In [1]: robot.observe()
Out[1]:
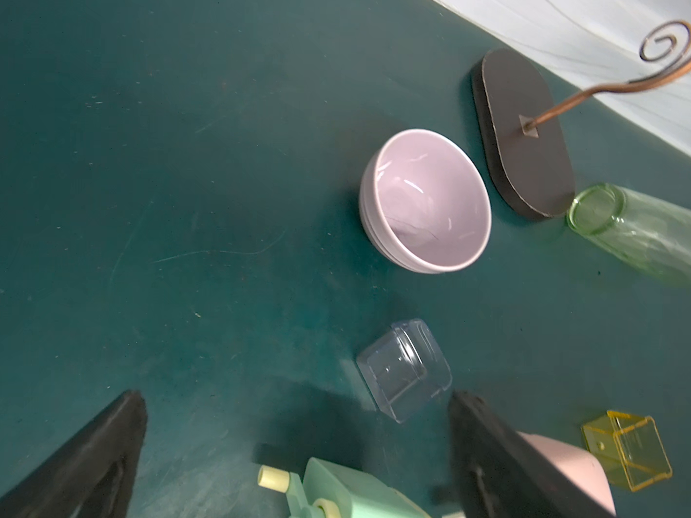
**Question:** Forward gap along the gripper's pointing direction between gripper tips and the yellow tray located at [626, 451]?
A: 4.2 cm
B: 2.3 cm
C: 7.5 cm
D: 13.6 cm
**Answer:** D

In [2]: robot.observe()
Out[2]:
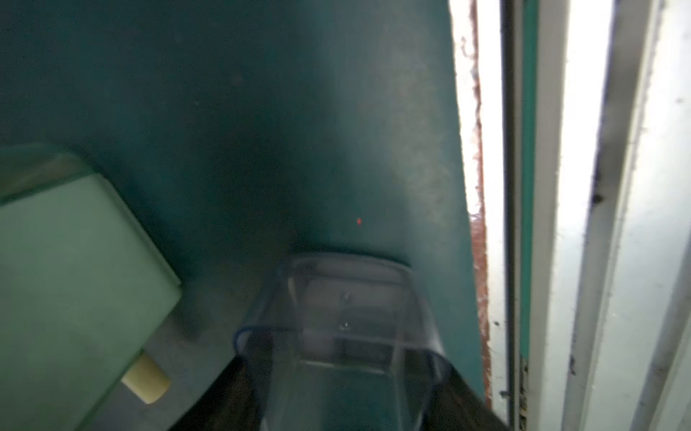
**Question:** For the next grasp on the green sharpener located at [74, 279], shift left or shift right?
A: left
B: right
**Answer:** A

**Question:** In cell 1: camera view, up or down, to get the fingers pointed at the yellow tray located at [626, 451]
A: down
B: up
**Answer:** A

